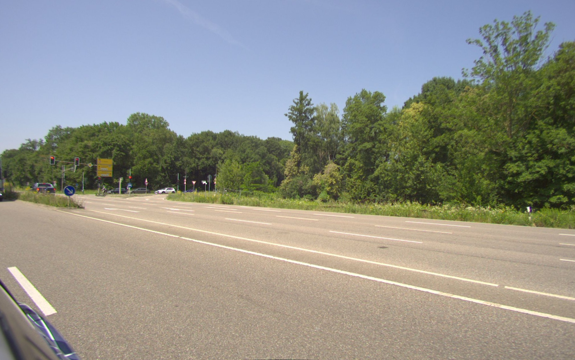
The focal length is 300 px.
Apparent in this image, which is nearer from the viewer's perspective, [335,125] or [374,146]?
[374,146]

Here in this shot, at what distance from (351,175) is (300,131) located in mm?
13452

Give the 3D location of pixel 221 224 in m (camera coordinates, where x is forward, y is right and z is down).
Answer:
(12.29, -2.53, 1.80)

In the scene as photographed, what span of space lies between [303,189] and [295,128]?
14.4 metres

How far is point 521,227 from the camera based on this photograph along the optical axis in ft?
46.6

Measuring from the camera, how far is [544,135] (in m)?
21.1

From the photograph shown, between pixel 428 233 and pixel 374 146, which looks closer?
pixel 428 233

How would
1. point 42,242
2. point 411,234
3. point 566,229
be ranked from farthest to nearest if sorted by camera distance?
point 566,229 > point 411,234 > point 42,242

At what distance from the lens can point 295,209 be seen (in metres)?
25.8

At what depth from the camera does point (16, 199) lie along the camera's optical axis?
1071 inches

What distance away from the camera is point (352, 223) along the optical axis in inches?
563

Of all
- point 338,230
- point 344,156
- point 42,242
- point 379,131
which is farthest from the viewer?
point 344,156

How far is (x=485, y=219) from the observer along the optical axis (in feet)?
54.7

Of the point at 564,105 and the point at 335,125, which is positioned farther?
the point at 335,125

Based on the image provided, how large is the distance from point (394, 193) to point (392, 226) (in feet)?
118

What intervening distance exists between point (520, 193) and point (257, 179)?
44.4 m

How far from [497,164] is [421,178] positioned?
18.1 metres

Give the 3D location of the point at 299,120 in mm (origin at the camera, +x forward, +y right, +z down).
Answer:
(63481, 3394, -12030)

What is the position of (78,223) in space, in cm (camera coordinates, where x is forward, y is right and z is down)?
(1187, -813, 170)

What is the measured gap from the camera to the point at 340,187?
186 feet

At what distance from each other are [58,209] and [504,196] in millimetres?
32909

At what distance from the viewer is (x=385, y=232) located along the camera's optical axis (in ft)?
36.3

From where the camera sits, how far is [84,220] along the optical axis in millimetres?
12820
